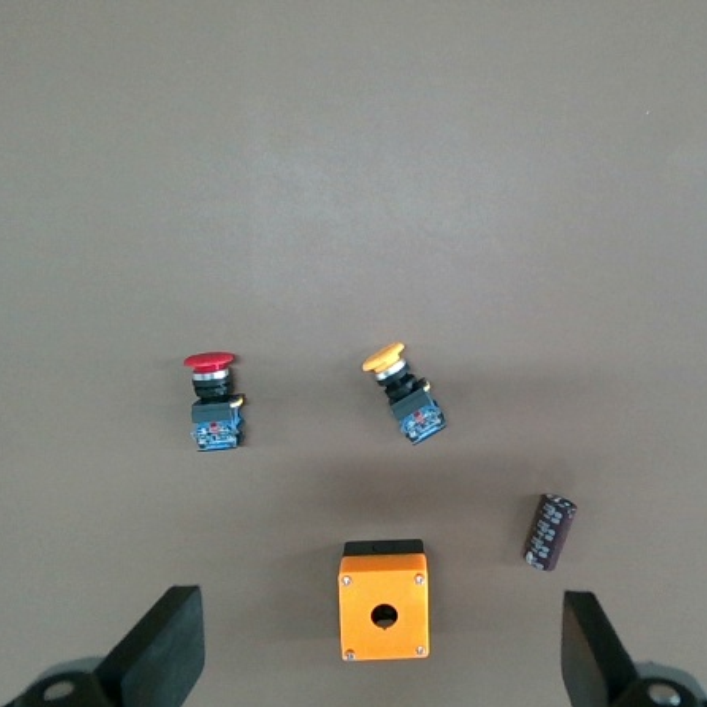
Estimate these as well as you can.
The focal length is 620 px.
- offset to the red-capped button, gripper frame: 16.0 centimetres to the left, then 3.9 centimetres up, then 34.2 centimetres forward
